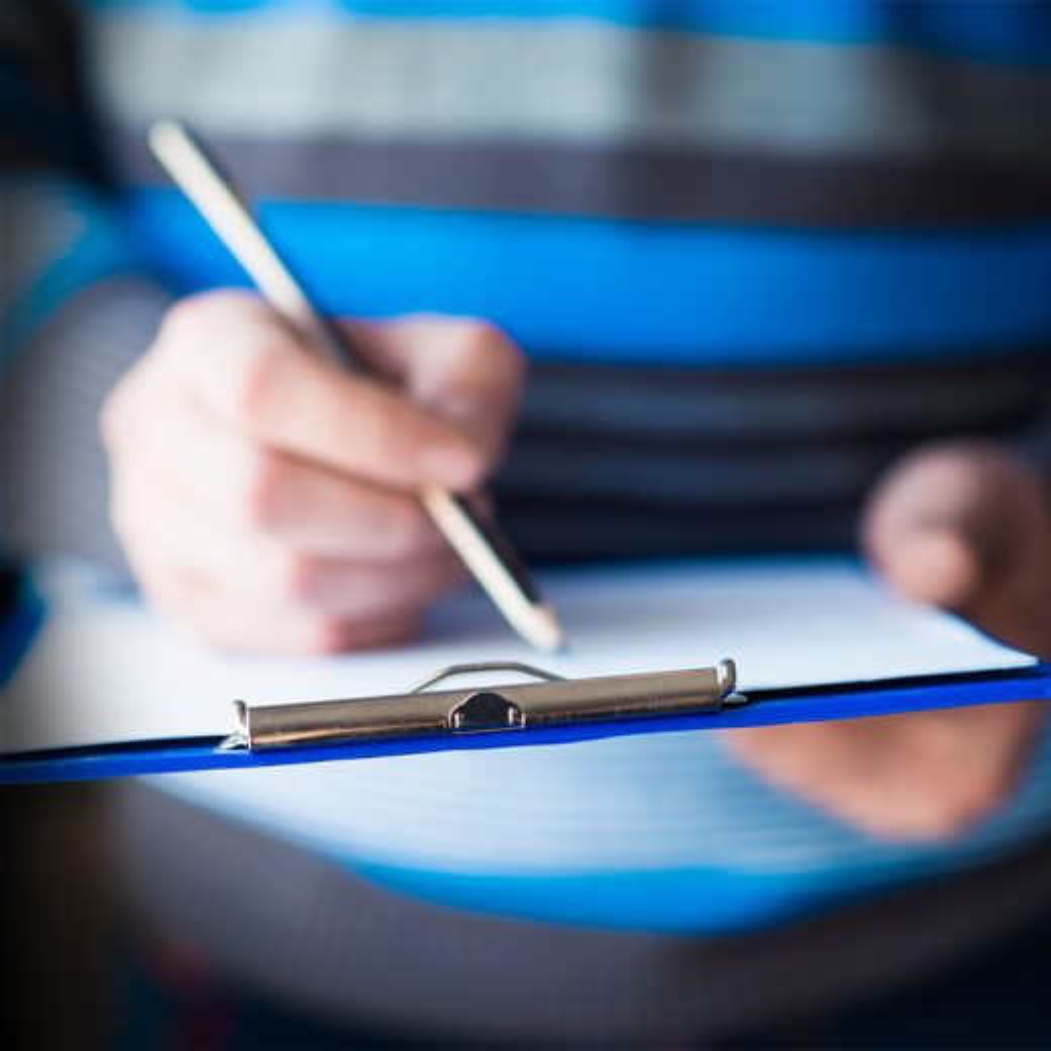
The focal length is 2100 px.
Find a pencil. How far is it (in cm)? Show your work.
Pixel: (340, 350)
Endpoints: (158, 124), (554, 649)
Size in pixels = √((554 − 158)² + (649 − 124)²) = 658 px
True size ≈ 17.3 cm
Depth = focal length × true size ÷ size in pixels = 2100 × 17.3 ÷ 658 = 55.2 cm
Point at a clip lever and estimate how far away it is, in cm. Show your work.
Pixel: (486, 706)
Endpoints: (223, 742), (736, 682)
Size in pixels = √((736 − 223)² + (742 − 682)²) = 516 px
True size ≈ 10.6 cm
Depth = focal length × true size ÷ size in pixels = 2100 × 10.6 ÷ 516 = 43.1 cm
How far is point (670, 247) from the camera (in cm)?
78.9
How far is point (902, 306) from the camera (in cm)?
80.3
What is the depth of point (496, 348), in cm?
59.6
